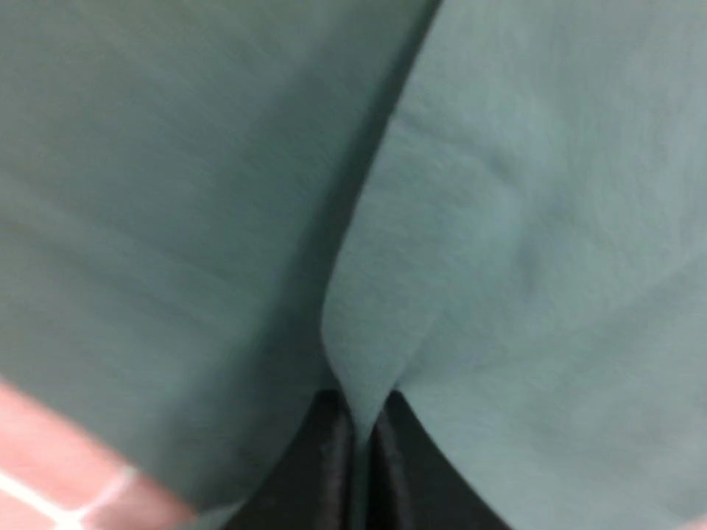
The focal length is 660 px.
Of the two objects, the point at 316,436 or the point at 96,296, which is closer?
the point at 316,436

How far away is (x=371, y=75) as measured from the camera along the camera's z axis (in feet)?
0.341

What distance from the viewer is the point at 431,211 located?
113 millimetres

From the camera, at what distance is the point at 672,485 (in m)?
0.147

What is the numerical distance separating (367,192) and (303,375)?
0.134 ft

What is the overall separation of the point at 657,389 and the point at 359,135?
80mm

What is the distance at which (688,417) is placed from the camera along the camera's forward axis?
138mm

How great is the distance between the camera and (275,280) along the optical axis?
12.1cm

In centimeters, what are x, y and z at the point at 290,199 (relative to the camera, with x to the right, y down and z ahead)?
(-1.1, -1.1, 11.4)

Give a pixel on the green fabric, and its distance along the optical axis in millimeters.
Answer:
(378, 324), 122 millimeters

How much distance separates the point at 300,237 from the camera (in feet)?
0.383

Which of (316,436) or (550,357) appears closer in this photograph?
(316,436)

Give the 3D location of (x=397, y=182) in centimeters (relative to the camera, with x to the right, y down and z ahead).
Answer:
(0.7, -1.4, 11.1)

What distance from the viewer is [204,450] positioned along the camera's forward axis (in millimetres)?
140

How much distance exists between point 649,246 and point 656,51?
33 millimetres

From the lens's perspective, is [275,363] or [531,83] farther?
[275,363]

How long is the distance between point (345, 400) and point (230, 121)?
1.94 inches

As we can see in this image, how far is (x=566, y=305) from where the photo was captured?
122 mm
